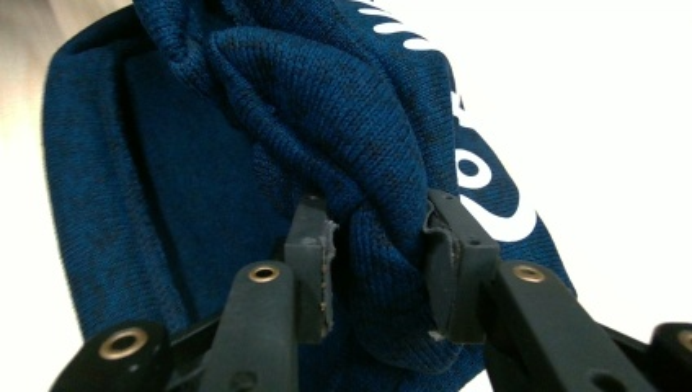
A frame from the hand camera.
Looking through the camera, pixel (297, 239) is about 7.4 centimetres away.
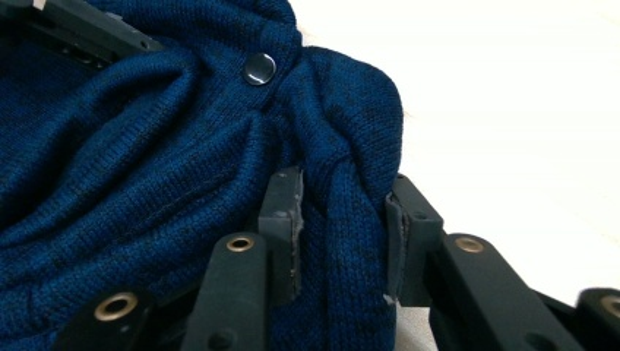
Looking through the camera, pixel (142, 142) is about 9.5 centimetres away.
